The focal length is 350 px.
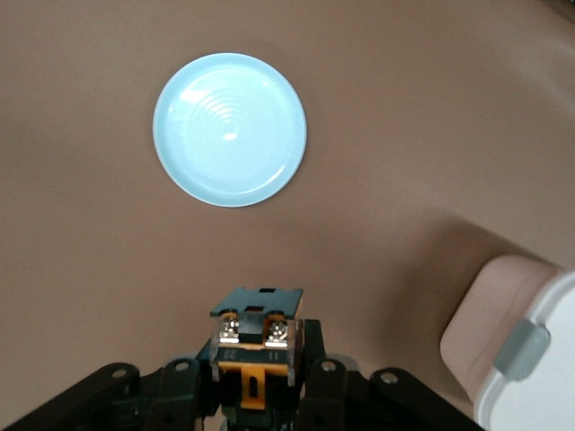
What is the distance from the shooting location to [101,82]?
42.1 centimetres

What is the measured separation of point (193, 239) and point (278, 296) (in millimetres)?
352

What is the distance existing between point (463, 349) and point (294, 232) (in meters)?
0.278

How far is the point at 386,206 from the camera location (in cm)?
48.3

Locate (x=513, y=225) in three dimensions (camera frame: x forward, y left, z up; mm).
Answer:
(506, -327, -10)

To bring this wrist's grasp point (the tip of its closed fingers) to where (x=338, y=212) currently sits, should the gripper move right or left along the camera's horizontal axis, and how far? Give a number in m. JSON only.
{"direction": "right", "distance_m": 0.076}

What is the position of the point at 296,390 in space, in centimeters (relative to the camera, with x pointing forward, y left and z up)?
(11.9, -0.2, -5.9)

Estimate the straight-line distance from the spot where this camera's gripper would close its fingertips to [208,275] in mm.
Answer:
329

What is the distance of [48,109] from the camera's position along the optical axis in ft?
1.379

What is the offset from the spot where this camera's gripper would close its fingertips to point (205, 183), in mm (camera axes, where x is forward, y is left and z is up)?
(286, 100, 108)

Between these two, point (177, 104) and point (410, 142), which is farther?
point (410, 142)

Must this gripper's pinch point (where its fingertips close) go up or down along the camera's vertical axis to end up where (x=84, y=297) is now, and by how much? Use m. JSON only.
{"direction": "down", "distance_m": 0.044}

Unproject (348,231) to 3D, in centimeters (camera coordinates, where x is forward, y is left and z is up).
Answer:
(48.5, -8.0, -1.7)

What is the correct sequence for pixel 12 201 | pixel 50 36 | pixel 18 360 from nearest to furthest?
pixel 50 36 → pixel 12 201 → pixel 18 360

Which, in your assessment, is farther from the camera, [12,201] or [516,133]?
[516,133]

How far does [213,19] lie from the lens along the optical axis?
1.375 feet

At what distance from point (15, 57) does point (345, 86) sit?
15.61 inches

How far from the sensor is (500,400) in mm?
377

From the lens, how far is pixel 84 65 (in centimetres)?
41.5

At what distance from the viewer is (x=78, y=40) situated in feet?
1.345

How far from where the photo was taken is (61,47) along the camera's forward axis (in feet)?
1.343

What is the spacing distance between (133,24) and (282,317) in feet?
1.432

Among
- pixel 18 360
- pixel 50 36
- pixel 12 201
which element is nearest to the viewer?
pixel 50 36

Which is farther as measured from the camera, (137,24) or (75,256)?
(75,256)

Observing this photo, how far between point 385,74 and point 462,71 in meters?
0.105

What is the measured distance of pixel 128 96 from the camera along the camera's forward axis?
0.426 m

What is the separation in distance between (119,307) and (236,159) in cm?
25.9
